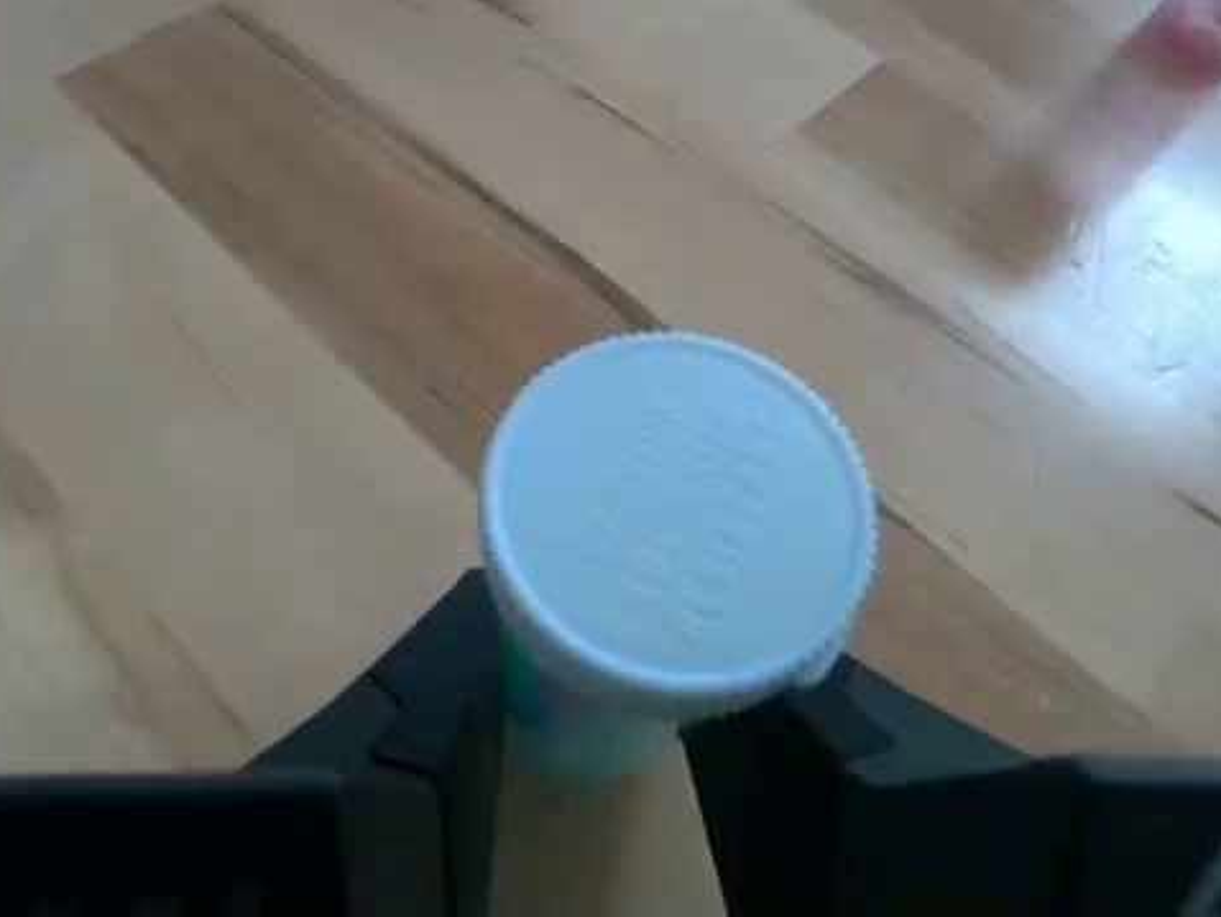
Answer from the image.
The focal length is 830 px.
the white cap at (678,494) grasp width (centimeters): 2.9
the white cap at (678,494) camera range (centimeters): 6.1
